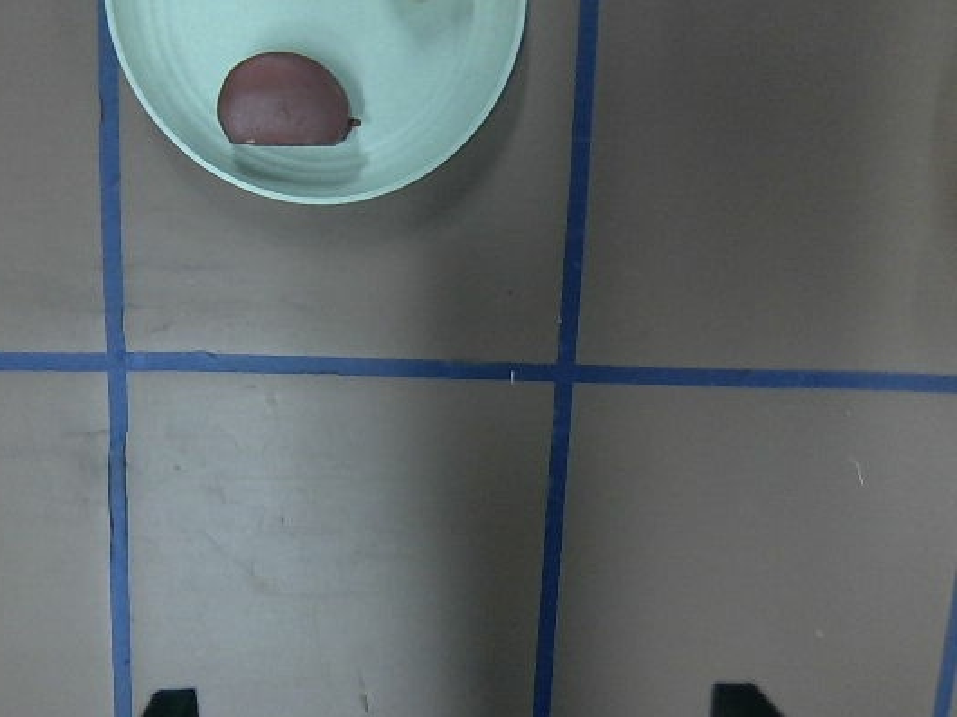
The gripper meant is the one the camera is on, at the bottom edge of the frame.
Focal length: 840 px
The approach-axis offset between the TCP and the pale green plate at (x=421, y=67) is 28.5cm.
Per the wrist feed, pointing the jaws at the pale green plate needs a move up.
